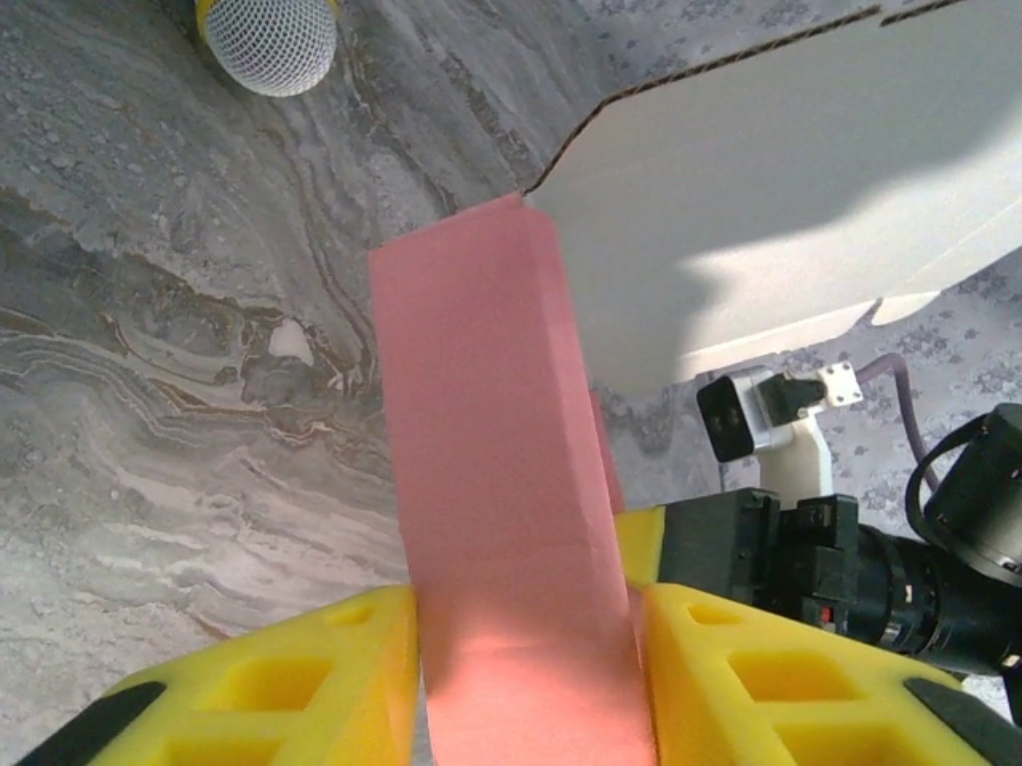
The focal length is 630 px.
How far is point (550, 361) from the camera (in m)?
0.092
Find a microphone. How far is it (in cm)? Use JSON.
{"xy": [275, 47], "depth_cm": 23.3}
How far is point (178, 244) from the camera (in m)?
0.225
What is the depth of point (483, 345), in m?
0.095
